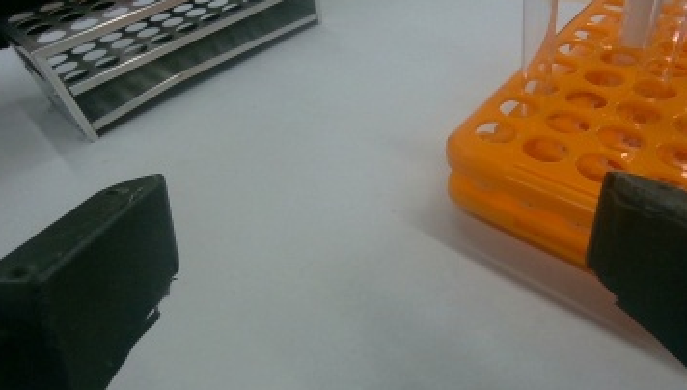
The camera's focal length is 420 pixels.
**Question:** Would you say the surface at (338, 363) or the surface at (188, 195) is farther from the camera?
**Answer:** the surface at (188, 195)

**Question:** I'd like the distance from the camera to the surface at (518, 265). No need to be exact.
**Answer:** 191 mm

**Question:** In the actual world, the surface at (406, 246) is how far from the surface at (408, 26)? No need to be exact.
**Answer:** 263 mm

